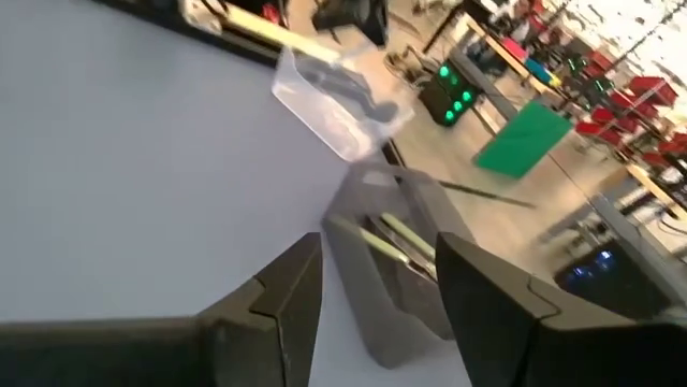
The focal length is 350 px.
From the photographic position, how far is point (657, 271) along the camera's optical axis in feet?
6.721

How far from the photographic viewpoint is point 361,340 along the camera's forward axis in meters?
0.320

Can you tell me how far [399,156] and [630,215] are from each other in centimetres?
285.5

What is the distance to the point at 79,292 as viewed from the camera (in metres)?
0.231

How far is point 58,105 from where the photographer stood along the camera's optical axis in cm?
31.7

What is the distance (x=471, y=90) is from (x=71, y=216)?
3228mm

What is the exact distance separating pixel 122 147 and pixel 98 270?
0.422 ft

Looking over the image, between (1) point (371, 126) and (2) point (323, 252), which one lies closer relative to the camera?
(2) point (323, 252)

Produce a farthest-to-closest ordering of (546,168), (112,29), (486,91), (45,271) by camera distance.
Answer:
(546,168), (486,91), (112,29), (45,271)

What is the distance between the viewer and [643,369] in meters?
0.040

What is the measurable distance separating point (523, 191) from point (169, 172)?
11.095ft

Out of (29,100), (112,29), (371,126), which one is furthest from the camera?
(371,126)

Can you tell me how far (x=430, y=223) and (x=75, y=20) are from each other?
1.598 feet

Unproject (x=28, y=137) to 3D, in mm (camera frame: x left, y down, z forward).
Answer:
(257, -45, 283)

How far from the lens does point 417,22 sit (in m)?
4.525

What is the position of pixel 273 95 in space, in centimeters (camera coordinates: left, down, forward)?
(10.2, -14.7, 52.4)

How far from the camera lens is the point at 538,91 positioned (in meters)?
2.745

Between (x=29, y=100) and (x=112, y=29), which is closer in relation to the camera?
(x=29, y=100)

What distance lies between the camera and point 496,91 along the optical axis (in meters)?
2.970

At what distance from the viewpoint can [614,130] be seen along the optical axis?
3445 millimetres

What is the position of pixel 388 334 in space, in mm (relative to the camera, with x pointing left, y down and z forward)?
(-40, 120, 294)

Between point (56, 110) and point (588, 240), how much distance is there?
10.282 ft

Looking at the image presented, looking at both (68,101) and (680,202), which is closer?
(68,101)
